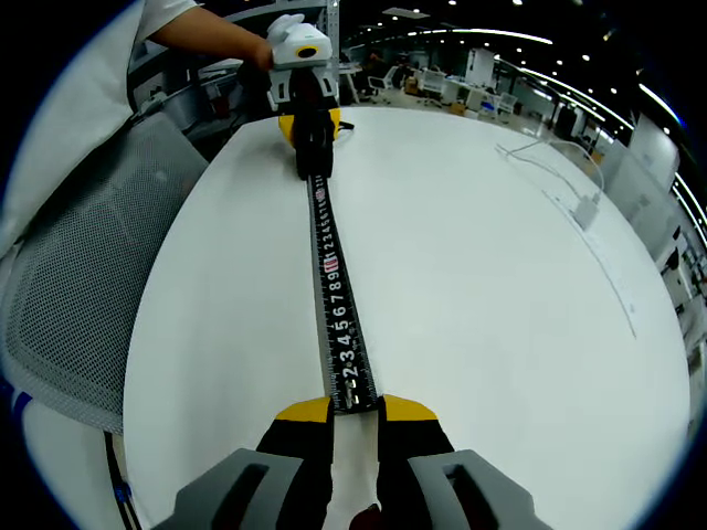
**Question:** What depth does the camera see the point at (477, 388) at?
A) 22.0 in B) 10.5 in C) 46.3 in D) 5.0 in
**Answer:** D

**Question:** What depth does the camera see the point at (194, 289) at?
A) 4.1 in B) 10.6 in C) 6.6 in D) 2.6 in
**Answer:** C

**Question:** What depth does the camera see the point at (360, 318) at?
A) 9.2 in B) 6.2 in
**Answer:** B

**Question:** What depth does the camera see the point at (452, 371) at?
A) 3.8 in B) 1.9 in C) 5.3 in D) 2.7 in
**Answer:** C

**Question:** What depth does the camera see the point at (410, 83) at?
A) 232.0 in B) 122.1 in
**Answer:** B

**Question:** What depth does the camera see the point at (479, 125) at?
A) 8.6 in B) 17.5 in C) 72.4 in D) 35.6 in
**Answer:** B

